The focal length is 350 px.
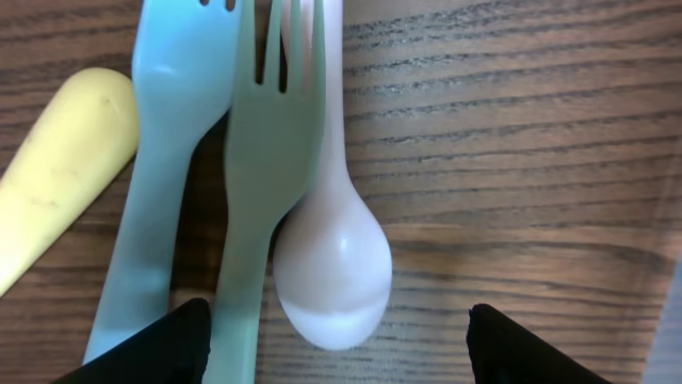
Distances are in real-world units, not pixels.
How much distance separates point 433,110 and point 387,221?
3.4cm

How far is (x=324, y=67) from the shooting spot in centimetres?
8.7

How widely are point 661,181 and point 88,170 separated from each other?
6.45 inches

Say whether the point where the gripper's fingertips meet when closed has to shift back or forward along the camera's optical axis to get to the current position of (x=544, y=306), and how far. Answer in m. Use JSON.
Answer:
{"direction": "forward", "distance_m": 0.019}

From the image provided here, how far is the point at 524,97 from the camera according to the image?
9.7 centimetres

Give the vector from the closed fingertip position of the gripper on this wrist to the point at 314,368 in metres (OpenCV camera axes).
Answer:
(-0.008, 0.025, 0.020)

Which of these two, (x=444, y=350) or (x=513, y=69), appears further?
(x=444, y=350)

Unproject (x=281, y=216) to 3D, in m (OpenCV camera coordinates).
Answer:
(-0.016, 0.006, 0.093)

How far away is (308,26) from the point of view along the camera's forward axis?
0.09 m

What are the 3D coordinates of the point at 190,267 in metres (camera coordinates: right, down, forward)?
(-0.046, 0.022, 0.104)

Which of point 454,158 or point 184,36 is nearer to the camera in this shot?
point 184,36

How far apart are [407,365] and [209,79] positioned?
10.7cm

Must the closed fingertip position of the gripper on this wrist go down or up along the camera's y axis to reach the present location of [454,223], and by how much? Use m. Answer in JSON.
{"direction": "up", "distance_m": 0.025}

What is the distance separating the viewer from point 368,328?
4.09 inches

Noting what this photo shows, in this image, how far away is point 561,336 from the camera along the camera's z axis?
0.12 m

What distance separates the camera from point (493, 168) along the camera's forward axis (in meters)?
0.10

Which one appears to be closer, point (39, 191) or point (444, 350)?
point (39, 191)

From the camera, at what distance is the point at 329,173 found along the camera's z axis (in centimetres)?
9.3

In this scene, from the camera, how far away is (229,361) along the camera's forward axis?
100 millimetres

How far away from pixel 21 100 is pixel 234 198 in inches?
2.44

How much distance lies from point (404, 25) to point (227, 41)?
4.5cm

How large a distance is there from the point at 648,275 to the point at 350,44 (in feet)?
0.40

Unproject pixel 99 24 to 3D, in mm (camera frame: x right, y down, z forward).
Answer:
(-61, -43, 87)

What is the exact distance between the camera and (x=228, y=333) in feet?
0.32

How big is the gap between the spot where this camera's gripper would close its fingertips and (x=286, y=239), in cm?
2.6
